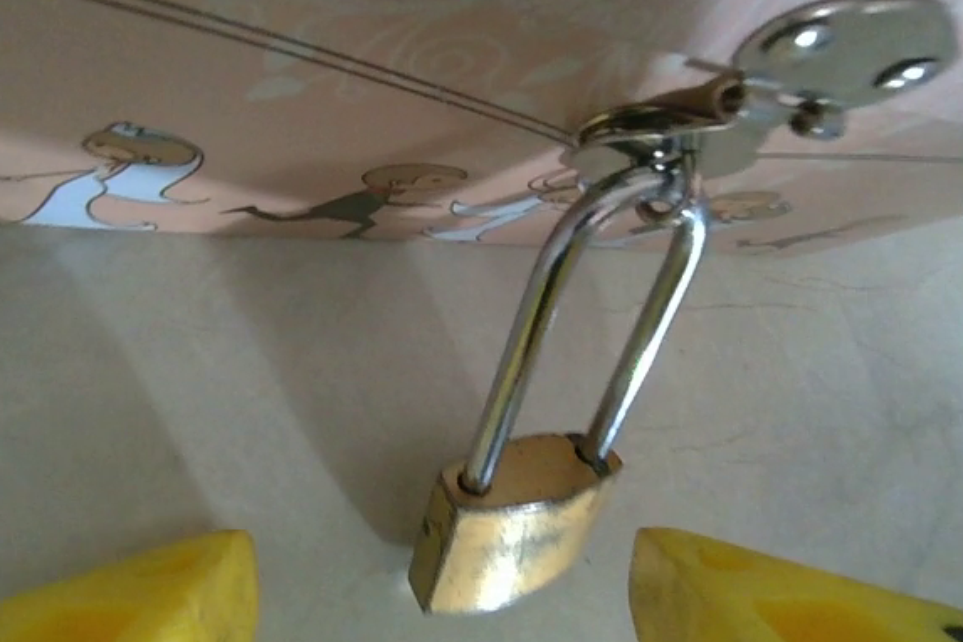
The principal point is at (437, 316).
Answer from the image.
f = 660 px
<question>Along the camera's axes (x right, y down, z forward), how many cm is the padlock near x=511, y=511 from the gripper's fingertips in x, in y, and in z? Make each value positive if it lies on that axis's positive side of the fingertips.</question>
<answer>(0.9, -0.8, -0.3)</answer>
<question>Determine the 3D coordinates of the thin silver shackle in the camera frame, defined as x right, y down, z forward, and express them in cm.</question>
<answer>(2.0, -1.3, 6.9)</answer>
